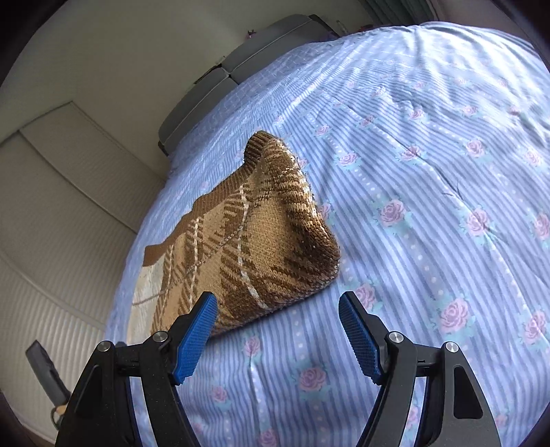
> What distance separates point [387, 246] from the camera (mm)? Answer in a sentence.
From the lens, point [387, 246] is about 136 millimetres away.
> What's the z-distance of point [423, 118] from the camera (mm)? Answer in a sentence.
The camera sees point [423, 118] at a depth of 159 millimetres.
> What is the distance between the camera and point [416, 164] (mm)? Answer in a sentence.
Measured from the camera, point [416, 164] is 146 millimetres away.
> Between point [264, 143] and point [345, 376], which is at greater depth? Answer in a sentence.
In this photo, of point [264, 143] and point [345, 376], the more distant one is point [264, 143].
> What depth does the camera see point [144, 349] at (mm)? Answer in a sentence.
The distance between the lens and point [144, 349] is 61 millimetres.
> Q: distance between point [387, 246] and point [423, 118] (mm)? Answer in a sentence.
As the crow flies, point [387, 246] to point [423, 118] is 155 millimetres.
> I'd like to know the distance between point [144, 349] and point [345, 376]. Report lengths in mm. Answer in a sentence.
As the crow flies, point [144, 349] to point [345, 376] is 117 millimetres.
> Tell me how far into the scene point [230, 224] sits, measured from the camera. Report lengths in mm. Answer in a sentence.
The camera is separated from point [230, 224] by 226 millimetres.
